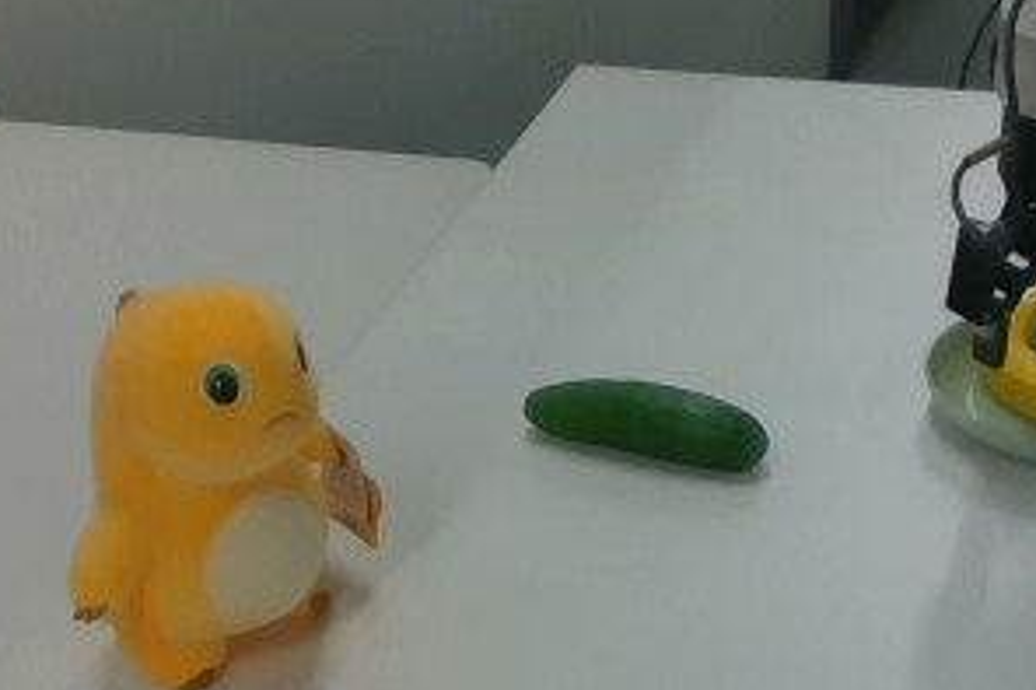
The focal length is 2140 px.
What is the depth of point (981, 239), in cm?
125.7
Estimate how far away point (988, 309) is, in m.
1.28
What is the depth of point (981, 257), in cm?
126.2
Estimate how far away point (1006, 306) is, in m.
1.29
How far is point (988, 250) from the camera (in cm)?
125.5
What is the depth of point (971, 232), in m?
1.26
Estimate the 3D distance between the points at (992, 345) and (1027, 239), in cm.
7.2
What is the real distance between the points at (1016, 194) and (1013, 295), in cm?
6.3
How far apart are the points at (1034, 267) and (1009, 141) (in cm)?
7.9
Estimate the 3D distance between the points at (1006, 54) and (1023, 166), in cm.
6.8
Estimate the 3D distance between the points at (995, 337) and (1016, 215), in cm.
7.9
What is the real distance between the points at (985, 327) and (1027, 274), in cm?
4.5
